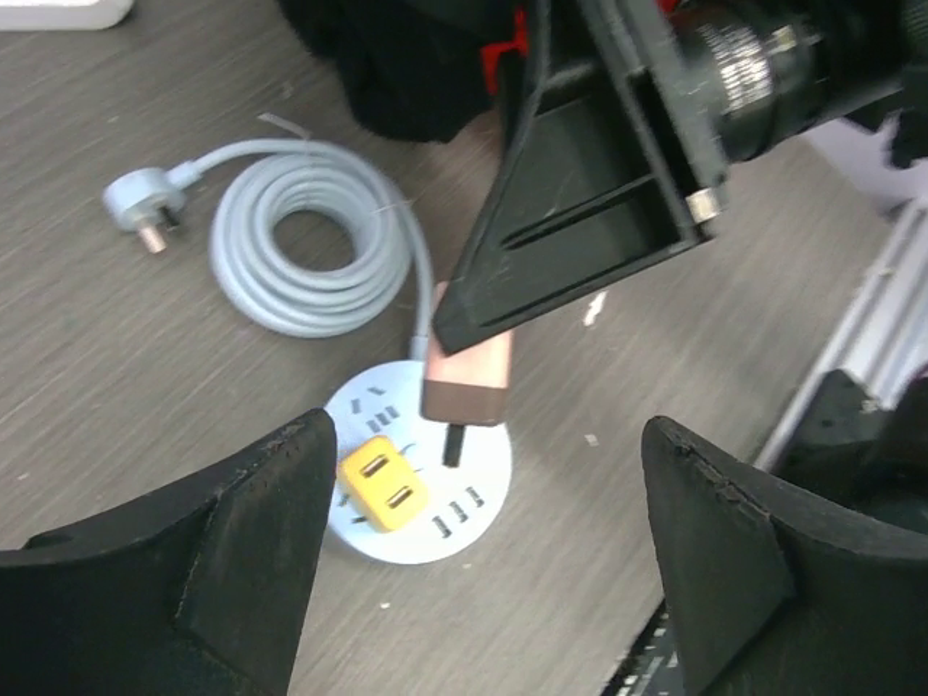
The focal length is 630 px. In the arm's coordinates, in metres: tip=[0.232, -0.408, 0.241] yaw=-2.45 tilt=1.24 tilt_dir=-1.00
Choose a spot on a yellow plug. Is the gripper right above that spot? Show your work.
Yellow plug: at (383, 485)
Spot straight below the gripper: (388, 499)
Error right in the picture: about -0.003 m
Error up in the picture: about 0.006 m
Picture right, in the arm's axes = (cos(yaw), sin(yaw)) = (cos(-2.45), sin(-2.45)) = (-0.770, -0.638)
Picture up, in the arm's axes = (-sin(yaw), cos(yaw)) = (0.638, -0.770)
Move = error right * picture right + error up * picture up = -0.003 * (-0.770, -0.638) + 0.006 * (0.638, -0.770) = (0.006, -0.003) m
New position = tip + move = (0.232, -0.408) + (0.006, -0.003) = (0.238, -0.411) m
Distance to move = sqrt(0.006^2 + (-0.003)^2) = 0.007 m
Lined up (within 0.02 m)? 0.007 < 0.02, so yes
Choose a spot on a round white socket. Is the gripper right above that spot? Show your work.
Round white socket: at (376, 402)
Spot straight below the gripper: (388, 499)
Error right in the picture: about -0.003 m
Error up in the picture: about 0.056 m
Picture right, in the arm's axes = (cos(yaw), sin(yaw)) = (cos(-2.45), sin(-2.45)) = (-0.770, -0.638)
Picture up, in the arm's axes = (-sin(yaw), cos(yaw)) = (0.638, -0.770)
Move = error right * picture right + error up * picture up = -0.003 * (-0.770, -0.638) + 0.056 * (0.638, -0.770) = (0.038, -0.041) m
New position = tip + move = (0.232, -0.408) + (0.038, -0.041) = (0.270, -0.449) m
Distance to move = sqrt(0.038^2 + (-0.041)^2) = 0.056 m
Lined up (within 0.02 m)? 0.056 >= 0.02, so no
